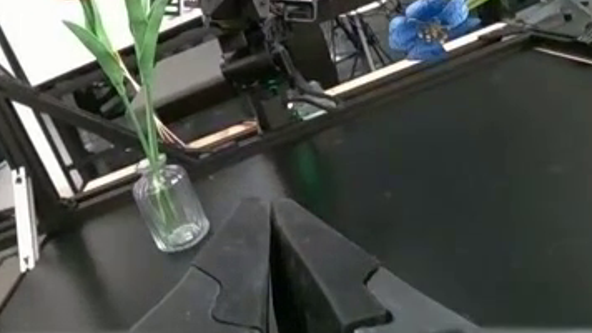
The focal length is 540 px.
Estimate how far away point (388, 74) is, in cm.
81.1
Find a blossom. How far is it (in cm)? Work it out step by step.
Location: (436, 20)
Edge pixels: (414, 2), (446, 40)
Apparent size = √((446 − 414)² + (40 − 2)²) = 50 px
Actual size ≈ 2.2 cm
Distance = focal length × actual size / apparent size = 540 × 2.2 / 50 = 23.8 cm
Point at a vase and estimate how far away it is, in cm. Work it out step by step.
Location: (167, 197)
Edge pixels: (151, 166), (187, 246)
Apparent size = √((187 − 151)² + (246 − 166)²) = 88 px
Actual size ≈ 9.3 cm
Distance = focal length × actual size / apparent size = 540 × 9.3 / 88 = 57.1 cm
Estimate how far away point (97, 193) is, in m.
0.827
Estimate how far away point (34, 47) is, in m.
3.231
